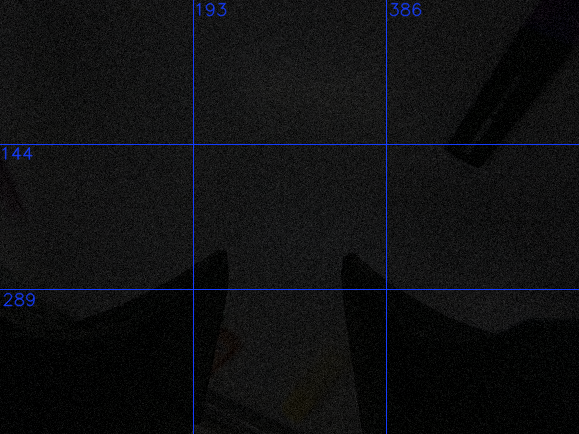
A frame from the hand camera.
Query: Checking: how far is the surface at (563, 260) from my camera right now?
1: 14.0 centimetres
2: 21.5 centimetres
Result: 2
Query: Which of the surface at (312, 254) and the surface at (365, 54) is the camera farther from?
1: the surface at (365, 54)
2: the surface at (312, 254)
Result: 2
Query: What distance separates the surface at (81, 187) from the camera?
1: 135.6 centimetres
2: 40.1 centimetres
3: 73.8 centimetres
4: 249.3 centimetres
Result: 2
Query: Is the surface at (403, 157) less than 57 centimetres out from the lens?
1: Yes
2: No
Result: 1
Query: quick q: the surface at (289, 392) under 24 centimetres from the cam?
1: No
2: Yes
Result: 1
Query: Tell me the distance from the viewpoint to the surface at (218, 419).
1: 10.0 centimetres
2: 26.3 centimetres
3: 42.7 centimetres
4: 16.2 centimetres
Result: 3
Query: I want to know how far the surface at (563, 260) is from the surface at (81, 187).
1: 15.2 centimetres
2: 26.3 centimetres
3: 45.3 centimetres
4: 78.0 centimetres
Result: 3
